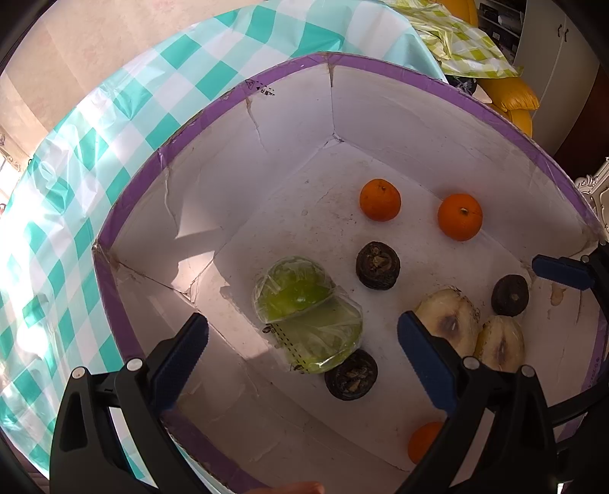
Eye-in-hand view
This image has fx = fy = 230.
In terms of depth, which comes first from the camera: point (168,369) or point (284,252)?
point (168,369)

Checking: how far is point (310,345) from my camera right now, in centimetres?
13.0

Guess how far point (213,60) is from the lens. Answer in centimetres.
25.2

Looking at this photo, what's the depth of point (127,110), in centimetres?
25.4

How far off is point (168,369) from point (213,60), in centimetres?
39.0

